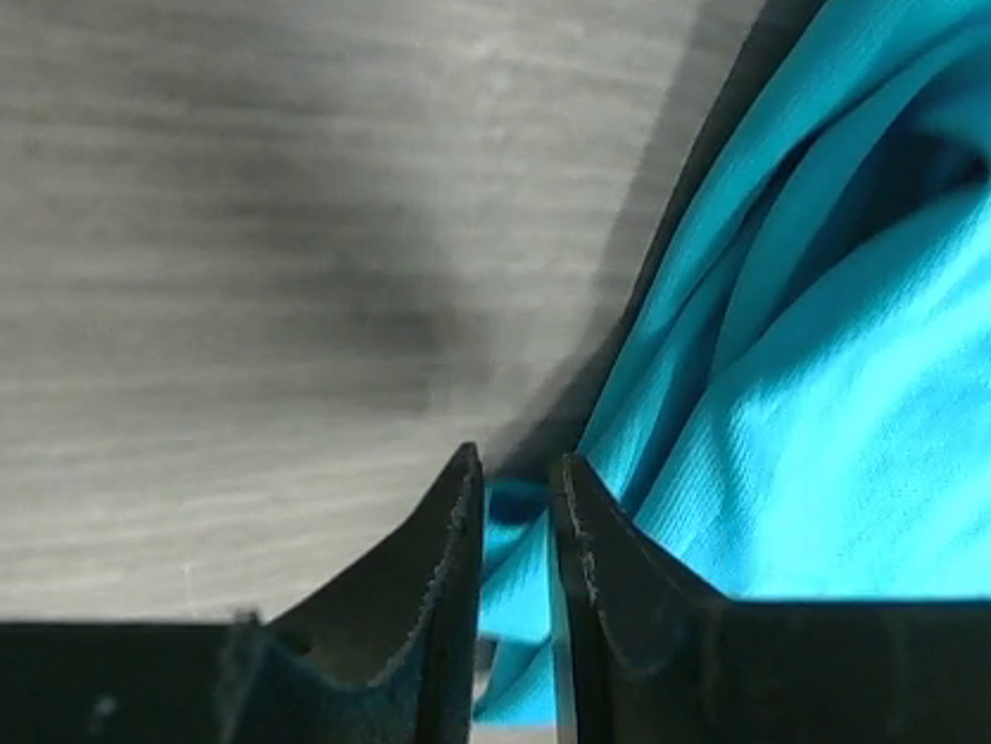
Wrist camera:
If you stood in front of the camera facing into its lens, which hand would be on the side of the cloth seen at (963, 333): right or left?

left

Which half of the picture (left or right) would you mask so that the part of the cloth seen at (963, 333) disappears?

right

